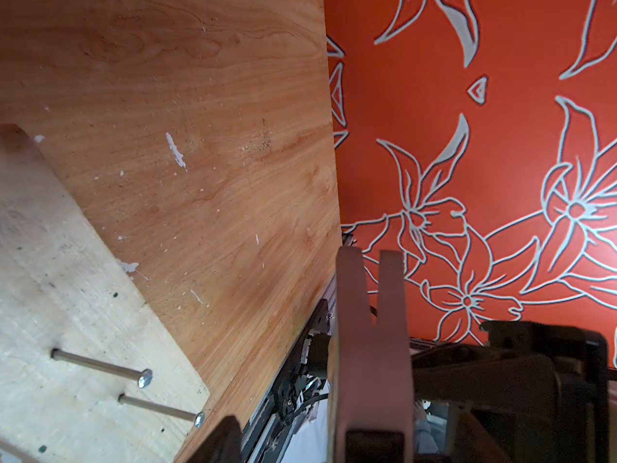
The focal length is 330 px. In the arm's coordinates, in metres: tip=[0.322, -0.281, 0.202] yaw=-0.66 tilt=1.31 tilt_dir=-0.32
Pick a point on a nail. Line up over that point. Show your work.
Nail: pixel (142, 377)
Going straight down, the gripper lands at: (11, 365)
Error right in the image ≈ 0.016 m
Error up in the image ≈ -0.006 m
Image right, in the arm's axes = (cos(yaw), sin(yaw)) = (cos(-0.66), sin(-0.66)) = (0.790, -0.613)
Image up, in the arm's axes = (-sin(yaw), cos(yaw)) = (0.613, 0.790)
Move = error right * image right + error up * image up = 0.016 * (0.790, -0.613) + (-0.006) * (0.613, 0.790) = (0.009, -0.015) m
New position = tip + move = (0.322, -0.281) + (0.009, -0.015) = (0.331, -0.296) m
Length of the move = sqrt(0.009^2 + (-0.015)^2) = 0.017 m
Already lined up (within 0.02 m)? 0.017 < 0.02, so yes
